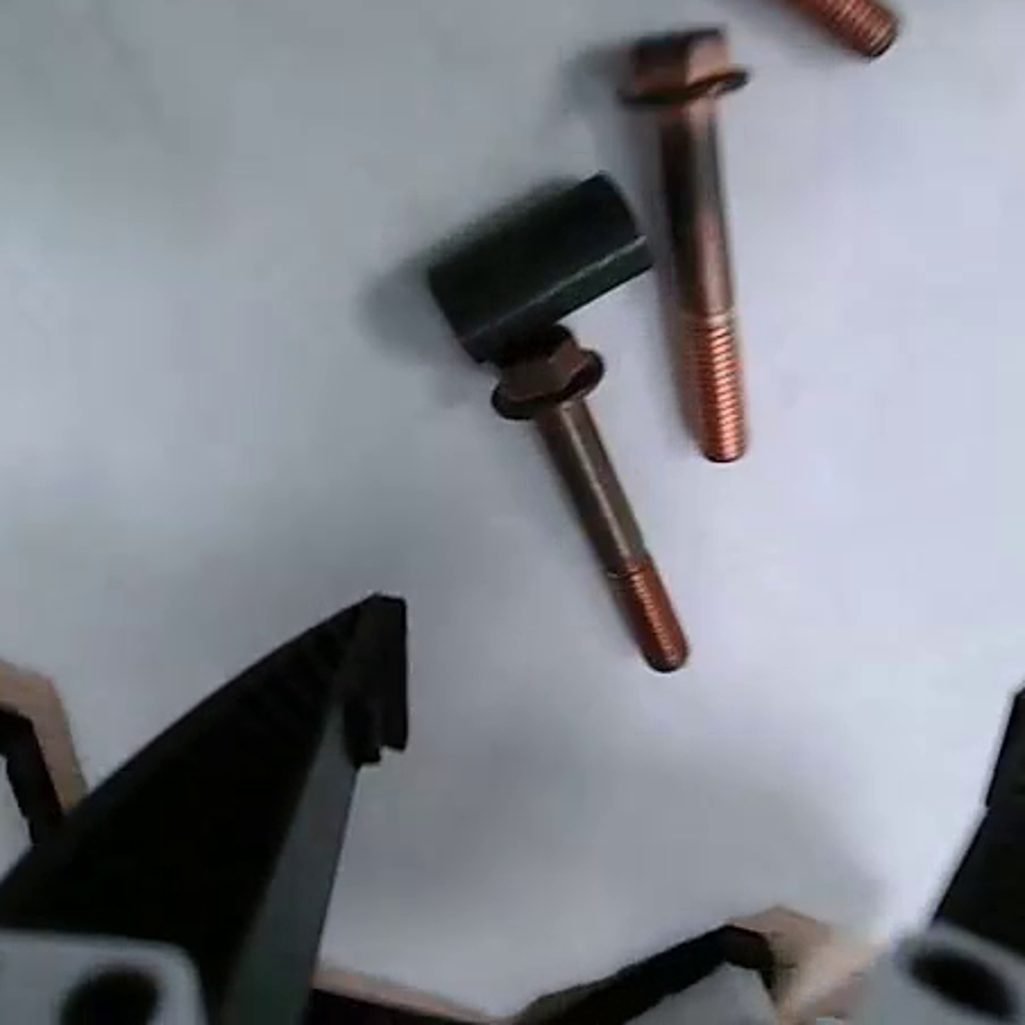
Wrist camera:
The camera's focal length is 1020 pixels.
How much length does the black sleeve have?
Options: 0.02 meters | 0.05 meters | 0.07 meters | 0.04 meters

0.04 meters

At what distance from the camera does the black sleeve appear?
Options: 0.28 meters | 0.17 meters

0.17 meters

